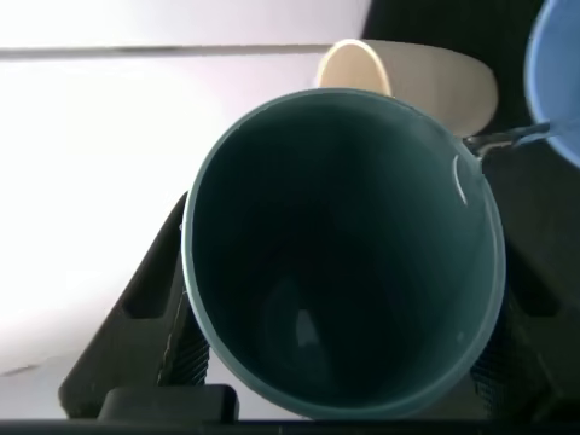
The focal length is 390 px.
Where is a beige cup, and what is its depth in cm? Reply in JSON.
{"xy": [436, 79], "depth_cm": 22.2}
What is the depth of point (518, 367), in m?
0.08
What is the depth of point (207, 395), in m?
0.06
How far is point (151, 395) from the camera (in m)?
0.06
